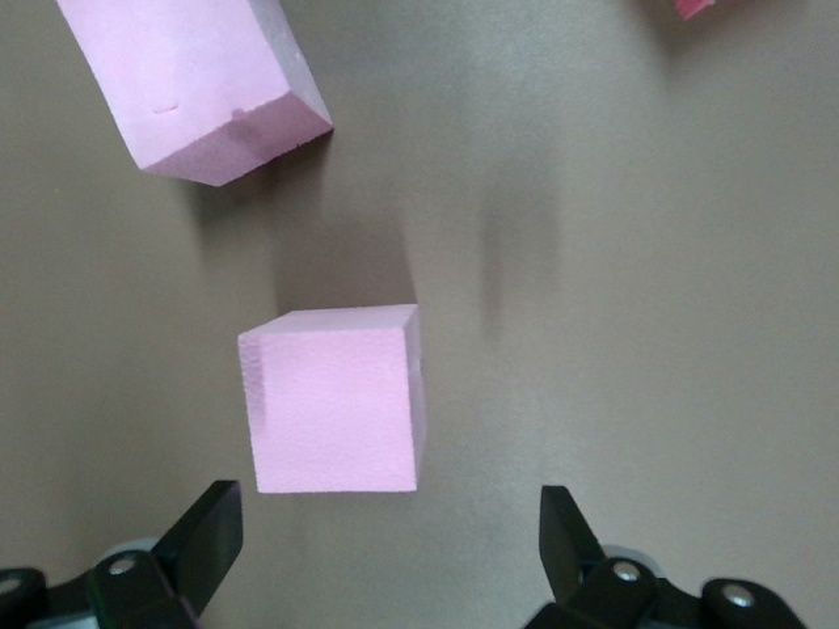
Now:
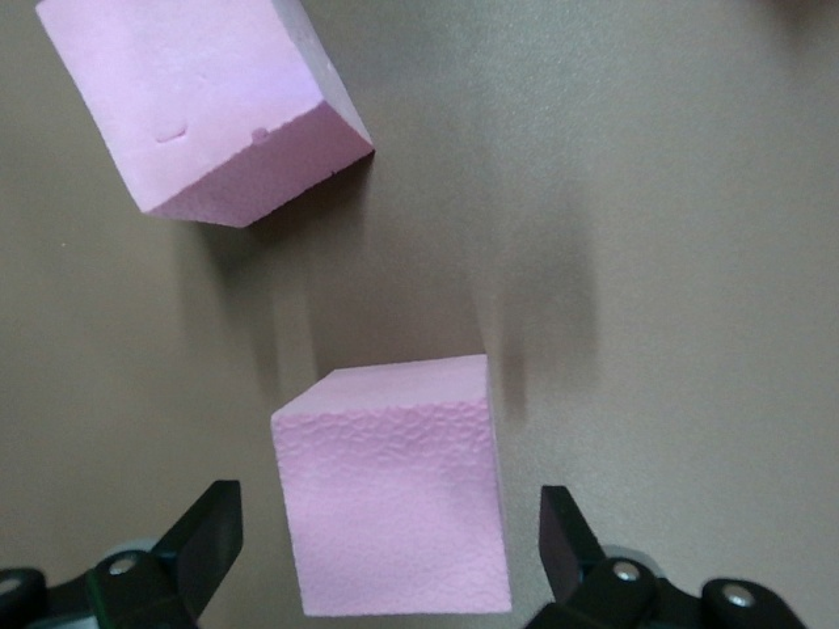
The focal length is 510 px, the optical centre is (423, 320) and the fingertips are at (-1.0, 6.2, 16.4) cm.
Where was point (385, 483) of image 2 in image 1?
[325, 391]
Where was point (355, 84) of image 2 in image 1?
[320, 70]
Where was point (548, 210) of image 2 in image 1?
[474, 188]
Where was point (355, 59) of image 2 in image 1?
[321, 49]
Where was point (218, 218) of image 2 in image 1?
[199, 177]
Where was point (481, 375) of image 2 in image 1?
[406, 315]
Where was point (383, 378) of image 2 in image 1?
[330, 316]
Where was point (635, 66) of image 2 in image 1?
[549, 75]
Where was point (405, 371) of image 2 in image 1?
[348, 313]
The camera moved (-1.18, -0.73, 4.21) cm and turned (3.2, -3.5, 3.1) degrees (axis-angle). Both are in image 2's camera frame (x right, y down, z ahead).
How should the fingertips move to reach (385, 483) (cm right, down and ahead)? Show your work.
Same point in image 1: (325, 391)
Lens distortion: small
Without the rotation = (325, 391) rotated by (-3.2, 3.5, -3.1) degrees = (361, 424)
Disparity in y = 424 - 483 = -59 px
Pixels from centre = 424 - 320 = 104 px
Depth = (focal length * move down - pixels from centre * move ahead) / disparity = (510 * (-0.73) - 104 * 4.21) / (-59) = (-372.3 - 437.84) / (-59) = -810.14 / (-59) = 13.7 cm
Right of the camera = (x - centre x) * depth / focal length = (385 - 423) * 13.7 / 510 = -1.0 cm
Down from the camera = (y - centre y) * depth / focal length = (483 - 320) * 13.7 / 510 = 4.4 cm
Offset = (right, down, depth) - fingertips = (-1.0, 4.4, 13.7) - (-1.0, 6.2, 16.4) = (0.0, -1.8, -2.7) cm
Between the fingers? no
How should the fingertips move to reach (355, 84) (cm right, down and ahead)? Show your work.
Same point in image 1: (320, 70)
Lens distortion: small
Without the rotation = (320, 70) rotated by (-3.2, 3.5, -3.1) degrees = (342, 112)
Disparity in y = 112 - 84 = 28 px
Pixels from centre = 112 - 320 = -208 px
Depth = (focal length * move down - pixels from centre * move ahead) / disparity = (510 * (-0.73) - (-208) * 4.21) / 28 = (-372.3 - (-875.68)) / 28 = 503.38 / 28 = 18.0 cm
Right of the camera = (x - centre x) * depth / focal length = (355 - 423) * 18.0 / 510 = -2.4 cm
Down from the camera = (y - centre y) * depth / focal length = (84 - 320) * 18.0 / 510 = -8.3 cm
Offset = (right, down, depth) - fingertips = (-2.4, -8.3, 18.0) - (-1.0, 6.2, 16.4) = (-1.4, -14.5, 1.6) cm
Between the fingers? no
